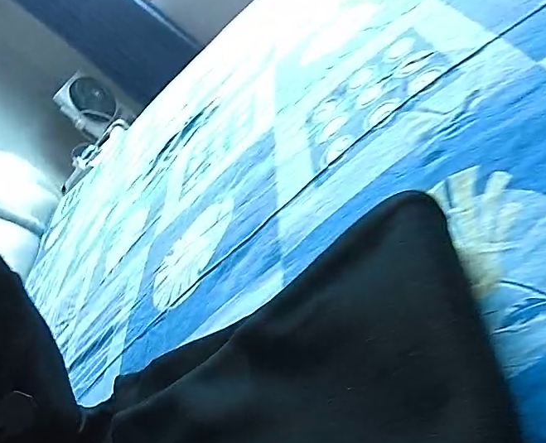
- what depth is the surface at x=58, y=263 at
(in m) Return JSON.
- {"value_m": 1.32}
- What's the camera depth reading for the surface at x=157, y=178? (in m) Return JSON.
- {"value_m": 0.93}
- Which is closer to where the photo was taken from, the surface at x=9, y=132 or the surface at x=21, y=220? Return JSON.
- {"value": "surface at x=21, y=220"}
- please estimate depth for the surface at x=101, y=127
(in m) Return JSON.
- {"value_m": 2.87}
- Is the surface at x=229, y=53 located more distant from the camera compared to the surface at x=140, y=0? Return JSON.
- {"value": false}
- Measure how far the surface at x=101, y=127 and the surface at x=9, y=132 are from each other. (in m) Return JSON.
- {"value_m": 0.55}
